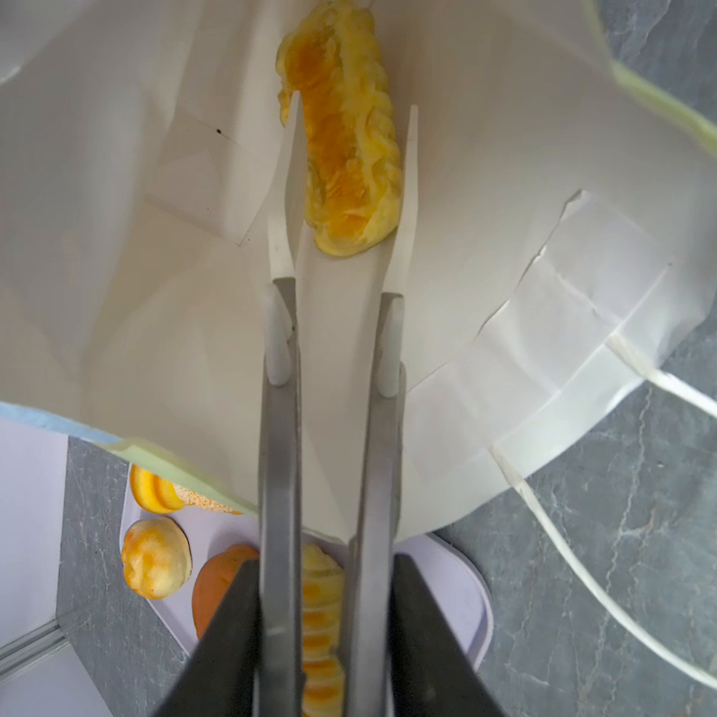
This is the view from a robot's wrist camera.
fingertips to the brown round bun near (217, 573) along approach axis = 6.5 in
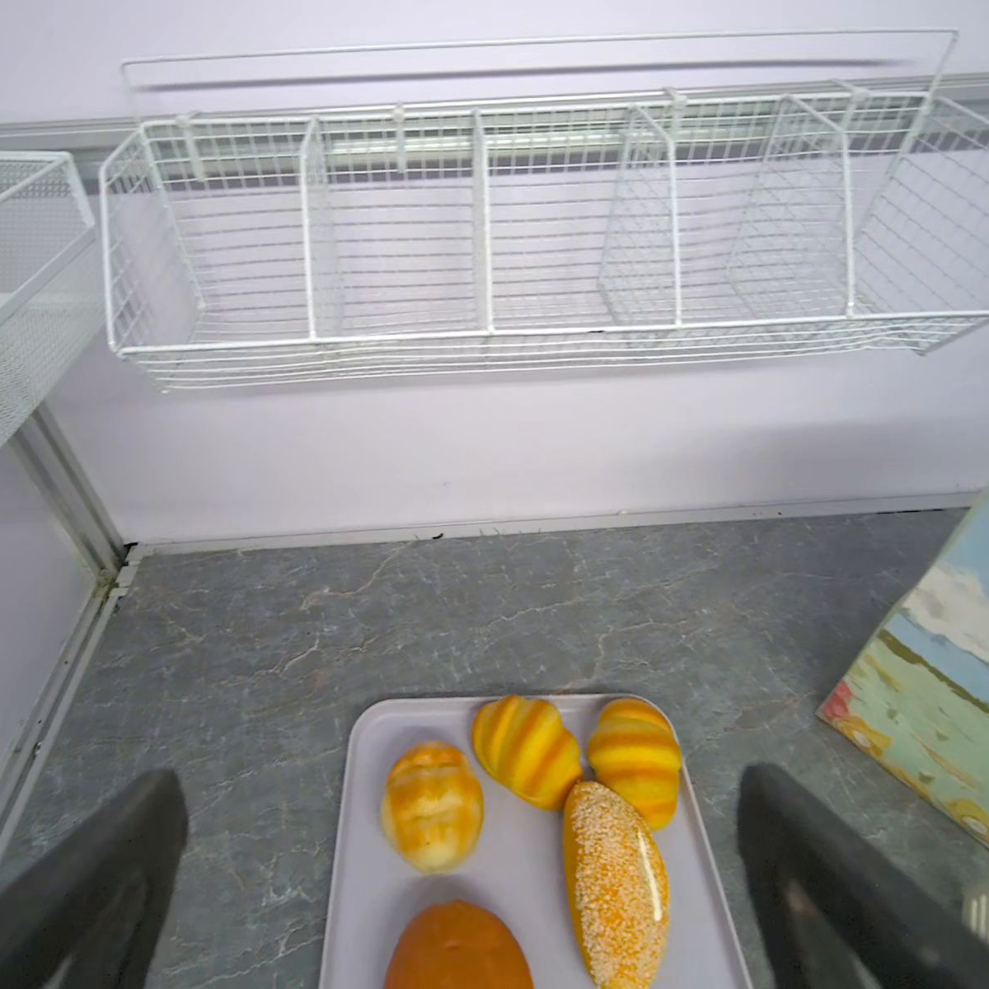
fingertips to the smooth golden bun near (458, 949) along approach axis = 4.9 in
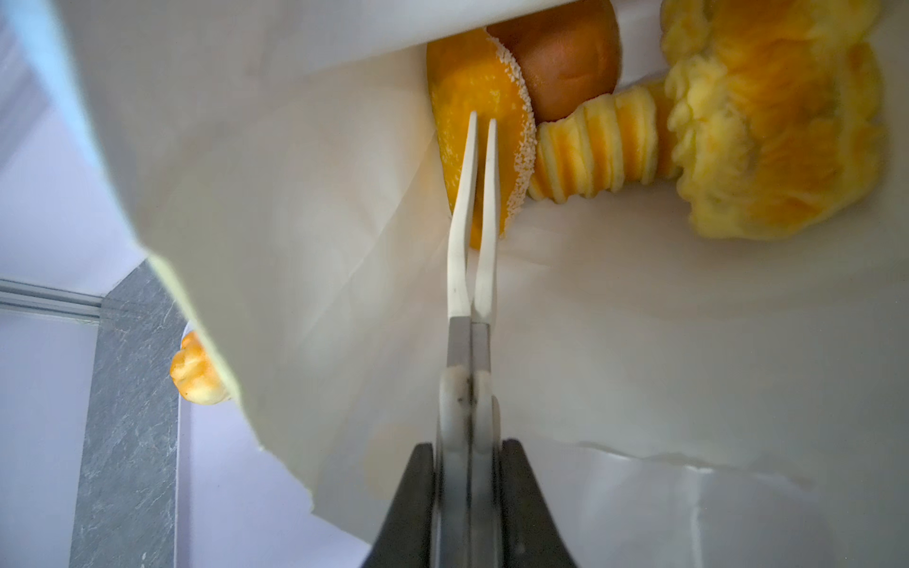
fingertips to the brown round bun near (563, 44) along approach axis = 5.0 in
